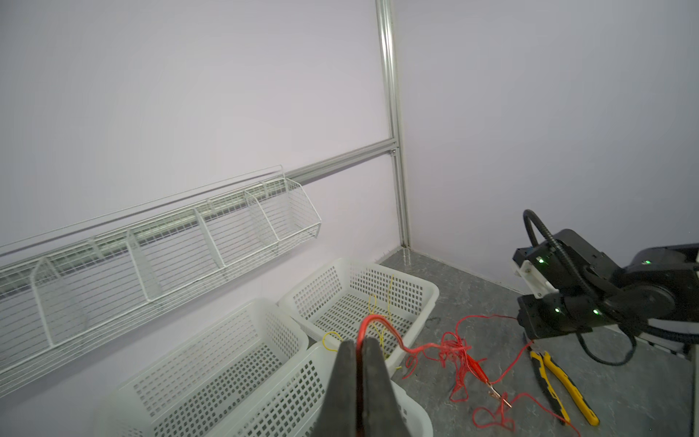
Question: What's the distance between the spot at pixel (421, 410) and the spot at pixel (296, 163)? Answer in inches.
Answer: 22.5

Question: Need depth of the spot at pixel (549, 235) from the camera. Answer in inches.
Answer: 13.5

Question: Which is closer: the spot at pixel (222, 287), the spot at pixel (550, 331)?
Answer: spot at pixel (550, 331)

Question: Estimate the distance that separates the spot at pixel (222, 287) and the spot at pixel (549, 235). Answer in inches.
Answer: 26.9

Question: What distance is the spot at pixel (501, 54) from the camera at? Answer in inches.
Answer: 23.2

Question: depth of the spot at pixel (323, 402)
Answer in inches.
Answer: 2.6

Question: What depth would a depth sensor at the camera report for the spot at pixel (296, 163)? Answer in inches.
Answer: 26.6

